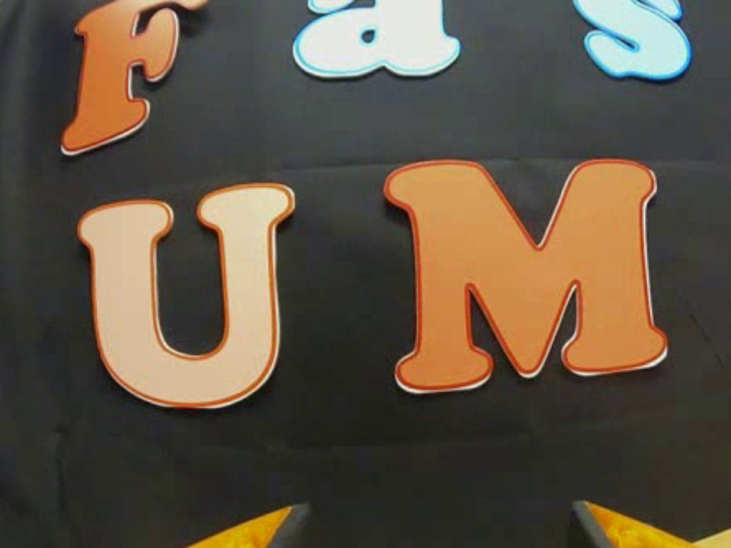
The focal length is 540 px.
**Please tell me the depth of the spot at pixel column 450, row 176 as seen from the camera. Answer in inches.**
Depth: 25.1 inches.

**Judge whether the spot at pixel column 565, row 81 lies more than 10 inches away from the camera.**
Yes.

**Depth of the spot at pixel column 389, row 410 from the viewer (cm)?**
Estimated at 61.8 centimetres.

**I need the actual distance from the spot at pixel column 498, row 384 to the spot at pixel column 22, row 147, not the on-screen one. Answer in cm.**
Somewhere around 85.9 centimetres.

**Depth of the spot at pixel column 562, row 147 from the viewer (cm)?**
Roughly 63.3 centimetres.

